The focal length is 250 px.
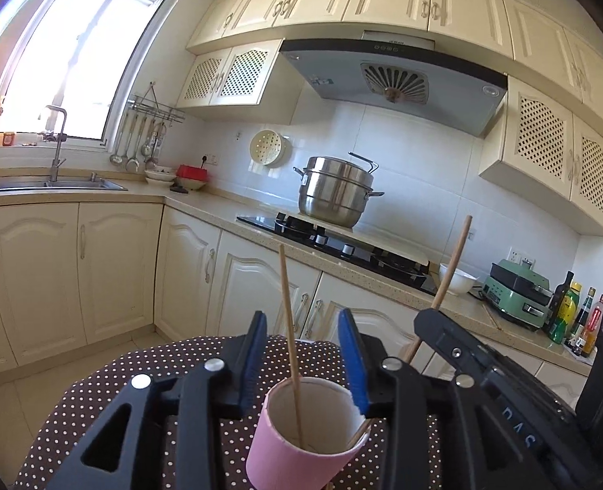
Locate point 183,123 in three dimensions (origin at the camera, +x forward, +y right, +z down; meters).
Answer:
(1.467, -0.833, -0.867)

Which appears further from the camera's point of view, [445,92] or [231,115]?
[231,115]

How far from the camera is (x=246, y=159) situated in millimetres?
1515

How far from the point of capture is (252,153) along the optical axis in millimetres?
1423

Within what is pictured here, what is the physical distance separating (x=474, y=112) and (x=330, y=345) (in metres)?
1.055

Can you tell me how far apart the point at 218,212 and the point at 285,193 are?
0.534m

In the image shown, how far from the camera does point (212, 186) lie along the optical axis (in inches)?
65.19

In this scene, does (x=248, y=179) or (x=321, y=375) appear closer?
(x=321, y=375)

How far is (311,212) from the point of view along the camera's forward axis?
0.955 metres

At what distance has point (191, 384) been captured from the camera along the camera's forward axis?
0.220ft

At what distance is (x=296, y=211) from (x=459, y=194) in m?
0.791

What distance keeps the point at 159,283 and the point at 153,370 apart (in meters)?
1.002

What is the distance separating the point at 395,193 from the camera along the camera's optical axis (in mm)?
1147

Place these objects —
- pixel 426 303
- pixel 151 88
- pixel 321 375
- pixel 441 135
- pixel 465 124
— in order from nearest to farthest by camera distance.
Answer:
pixel 321 375, pixel 426 303, pixel 465 124, pixel 441 135, pixel 151 88

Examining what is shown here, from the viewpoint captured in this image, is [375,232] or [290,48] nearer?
[290,48]

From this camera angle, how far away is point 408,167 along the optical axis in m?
1.110

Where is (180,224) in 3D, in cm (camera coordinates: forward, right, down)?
(98.0, -52.2, -9.3)

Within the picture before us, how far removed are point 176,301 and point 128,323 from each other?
0.321 metres

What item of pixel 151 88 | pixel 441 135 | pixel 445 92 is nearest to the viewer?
pixel 445 92

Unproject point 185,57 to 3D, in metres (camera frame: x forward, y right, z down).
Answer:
(1.212, -0.800, -1.314)

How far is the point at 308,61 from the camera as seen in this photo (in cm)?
86.8

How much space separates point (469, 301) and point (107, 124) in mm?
2042

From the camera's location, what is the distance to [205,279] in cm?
94.0
